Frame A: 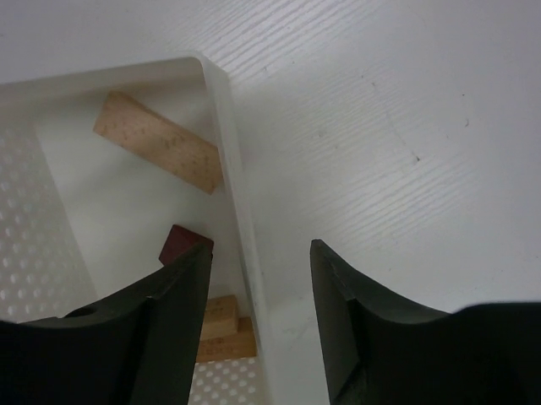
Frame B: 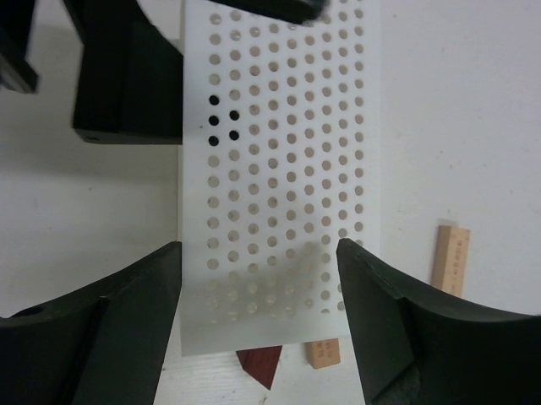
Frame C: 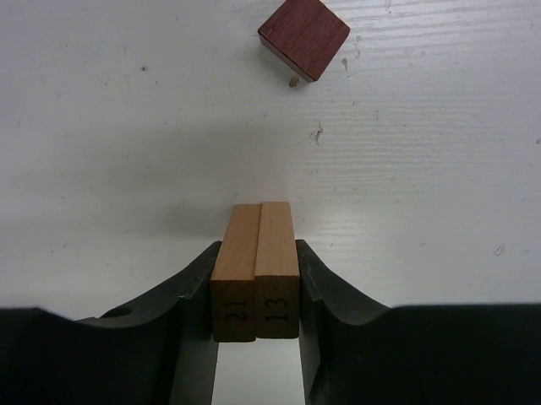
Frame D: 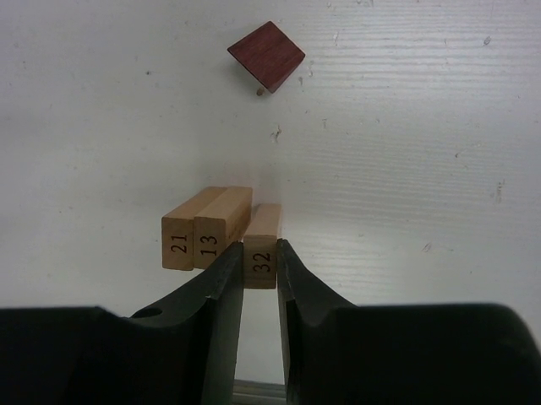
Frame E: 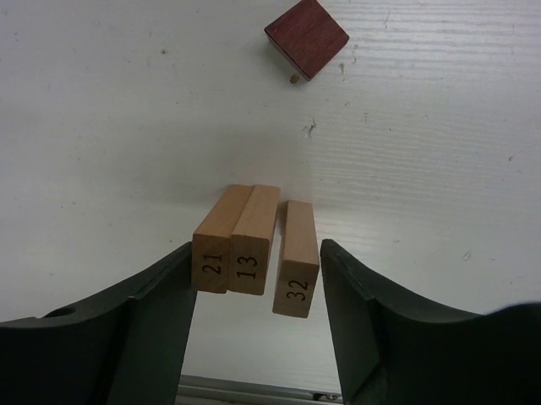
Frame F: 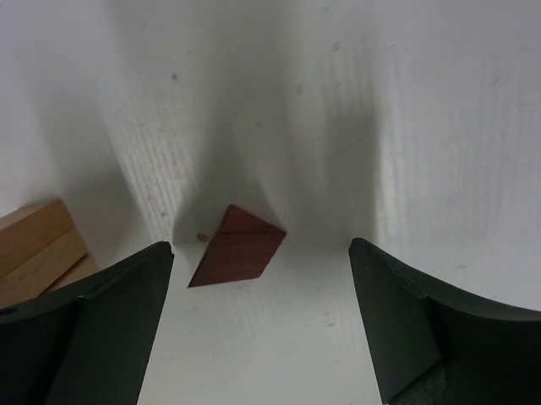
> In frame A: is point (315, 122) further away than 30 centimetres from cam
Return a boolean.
False
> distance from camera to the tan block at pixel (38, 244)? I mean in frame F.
13.6 centimetres from the camera.
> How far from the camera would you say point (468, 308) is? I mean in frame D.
Its depth is about 3.4 centimetres.
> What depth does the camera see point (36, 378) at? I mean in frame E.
Roughly 5.1 centimetres from the viewpoint.
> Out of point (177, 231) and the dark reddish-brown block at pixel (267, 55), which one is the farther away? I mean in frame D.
The more distant is the dark reddish-brown block at pixel (267, 55).
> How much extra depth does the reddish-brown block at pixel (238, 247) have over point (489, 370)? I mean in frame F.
Approximately 8.2 centimetres.
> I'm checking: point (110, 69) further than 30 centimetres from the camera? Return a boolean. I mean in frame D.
False
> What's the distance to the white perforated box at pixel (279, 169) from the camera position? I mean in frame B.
Approximately 16.6 centimetres.
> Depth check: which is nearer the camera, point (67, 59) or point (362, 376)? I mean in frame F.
It's point (67, 59).
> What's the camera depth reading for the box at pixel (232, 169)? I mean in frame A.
21.2 centimetres.
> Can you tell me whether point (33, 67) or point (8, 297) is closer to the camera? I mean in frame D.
Point (33, 67) is closer to the camera.
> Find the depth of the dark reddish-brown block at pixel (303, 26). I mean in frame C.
It's about 13.5 centimetres away.
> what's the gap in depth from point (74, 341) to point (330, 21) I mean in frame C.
by 10.1 centimetres
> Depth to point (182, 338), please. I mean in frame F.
It's about 17.9 centimetres away.
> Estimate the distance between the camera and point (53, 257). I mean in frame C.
Estimated at 18.8 centimetres.
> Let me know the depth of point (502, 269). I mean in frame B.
The camera is 35.4 centimetres from point (502, 269).
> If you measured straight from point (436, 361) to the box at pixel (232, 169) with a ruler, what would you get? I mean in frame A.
Straight line: 18.2 centimetres.
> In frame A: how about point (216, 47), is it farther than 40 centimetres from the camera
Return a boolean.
False
